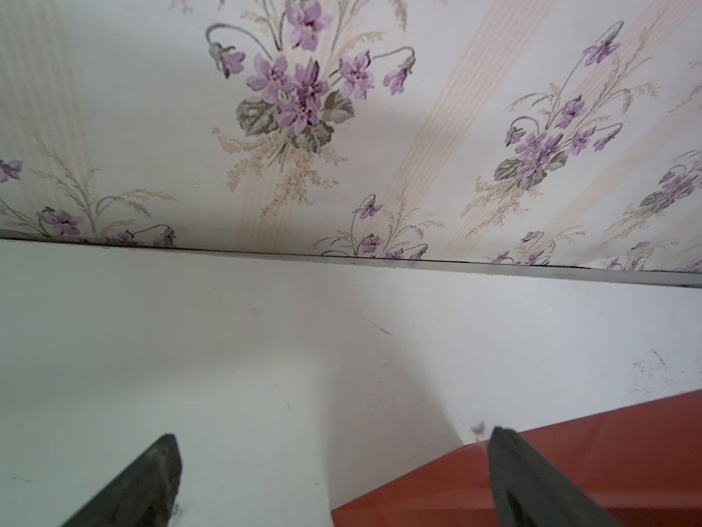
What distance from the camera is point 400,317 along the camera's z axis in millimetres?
290

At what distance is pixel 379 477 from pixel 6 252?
0.262 m

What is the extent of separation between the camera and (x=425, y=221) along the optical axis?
1.049 ft

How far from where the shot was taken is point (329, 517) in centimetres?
19.5

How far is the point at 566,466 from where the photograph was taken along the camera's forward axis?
12.0 centimetres

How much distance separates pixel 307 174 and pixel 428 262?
0.186 m

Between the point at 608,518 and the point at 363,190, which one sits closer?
the point at 608,518

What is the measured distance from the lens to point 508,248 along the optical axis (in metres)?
0.401

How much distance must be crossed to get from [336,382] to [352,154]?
151mm

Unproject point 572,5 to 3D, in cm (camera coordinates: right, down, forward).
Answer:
(12.8, -13.9, 19.5)

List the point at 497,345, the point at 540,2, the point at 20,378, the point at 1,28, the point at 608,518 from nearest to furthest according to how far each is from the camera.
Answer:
the point at 608,518
the point at 1,28
the point at 20,378
the point at 540,2
the point at 497,345

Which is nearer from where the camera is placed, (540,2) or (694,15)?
(540,2)

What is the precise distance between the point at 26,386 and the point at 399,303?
0.813 ft

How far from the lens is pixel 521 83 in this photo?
22.9 centimetres

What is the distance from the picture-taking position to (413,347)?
281 mm

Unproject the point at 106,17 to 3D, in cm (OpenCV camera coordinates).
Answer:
(-10.8, -10.1, 14.2)

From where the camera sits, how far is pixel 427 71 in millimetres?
203

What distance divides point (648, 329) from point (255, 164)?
1.690 feet

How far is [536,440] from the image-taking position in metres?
0.164

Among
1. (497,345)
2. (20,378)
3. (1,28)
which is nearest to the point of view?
(1,28)

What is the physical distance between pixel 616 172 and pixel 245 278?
370 mm

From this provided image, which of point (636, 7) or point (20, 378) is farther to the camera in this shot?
point (636, 7)

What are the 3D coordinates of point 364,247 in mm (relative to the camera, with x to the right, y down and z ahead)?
(12, -15, 322)
